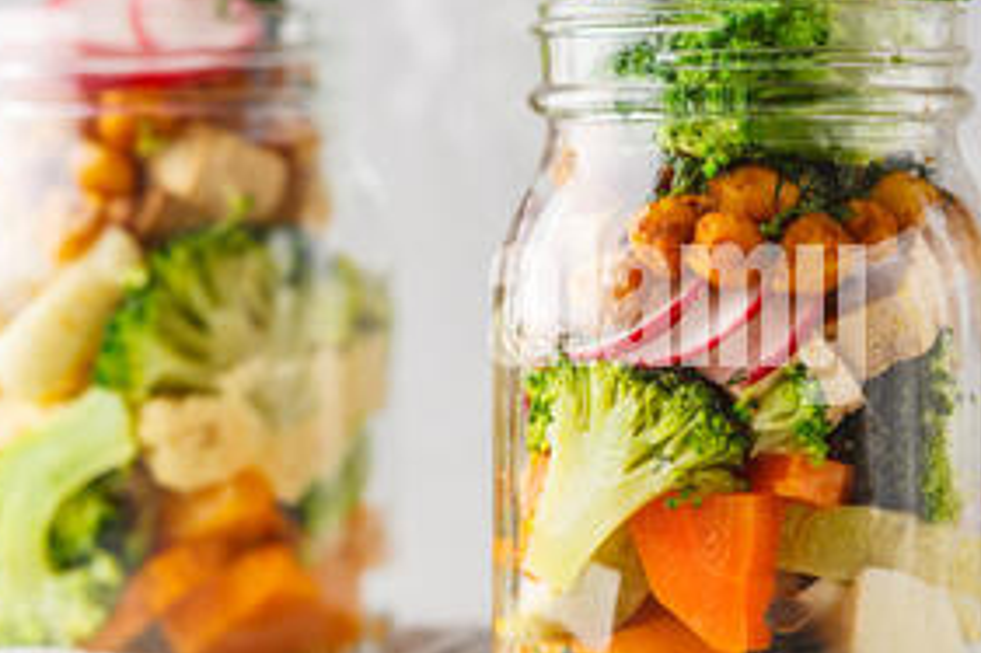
[INFO] depth of the surface at <581, 232>: 50.3 cm
[INFO] estimated depth of the glass mason jar at <745, 424>: 48.5 cm
[INFO] the white cauliflower piece at <267, 420> camera distance: 60.1 cm
[INFO] closest to lens, the surface at <811, 403> or the surface at <239, 103>: the surface at <811, 403>
[INFO] the surface at <267, 511> depth estimate: 60.0 cm
